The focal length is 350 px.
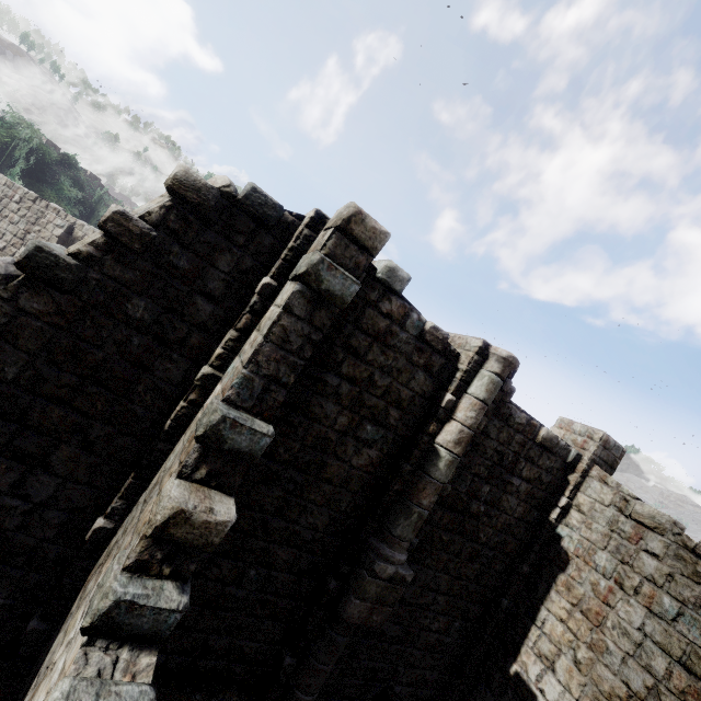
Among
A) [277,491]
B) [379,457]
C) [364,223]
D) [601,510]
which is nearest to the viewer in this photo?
[364,223]

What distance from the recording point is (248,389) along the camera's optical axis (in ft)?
15.4

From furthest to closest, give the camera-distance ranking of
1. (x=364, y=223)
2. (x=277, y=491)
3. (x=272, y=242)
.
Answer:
(x=277, y=491)
(x=272, y=242)
(x=364, y=223)

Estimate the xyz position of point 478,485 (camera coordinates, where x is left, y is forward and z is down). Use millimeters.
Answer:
(-3023, 8305, 3205)

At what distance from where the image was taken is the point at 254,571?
6504 millimetres

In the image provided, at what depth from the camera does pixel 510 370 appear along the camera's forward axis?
7.75 metres

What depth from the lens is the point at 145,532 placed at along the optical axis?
388cm

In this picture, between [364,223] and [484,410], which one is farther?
[484,410]

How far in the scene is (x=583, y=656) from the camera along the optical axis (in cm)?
746

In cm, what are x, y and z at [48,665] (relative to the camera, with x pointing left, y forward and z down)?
(344, 399, 359)

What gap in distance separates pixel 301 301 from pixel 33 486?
183 inches

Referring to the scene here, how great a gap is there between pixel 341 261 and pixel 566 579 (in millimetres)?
9231

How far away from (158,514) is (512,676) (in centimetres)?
943

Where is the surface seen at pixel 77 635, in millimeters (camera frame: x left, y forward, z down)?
(2861, 3670, 2988)

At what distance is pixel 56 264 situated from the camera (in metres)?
4.61

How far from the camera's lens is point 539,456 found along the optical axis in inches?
351

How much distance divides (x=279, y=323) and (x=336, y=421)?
103 inches

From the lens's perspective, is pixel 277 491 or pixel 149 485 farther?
pixel 277 491

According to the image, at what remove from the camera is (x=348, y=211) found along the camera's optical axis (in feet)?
16.3

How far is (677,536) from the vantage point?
289 inches

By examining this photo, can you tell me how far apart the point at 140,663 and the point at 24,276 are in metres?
4.76

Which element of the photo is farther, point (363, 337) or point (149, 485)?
point (363, 337)

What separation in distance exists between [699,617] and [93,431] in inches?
435
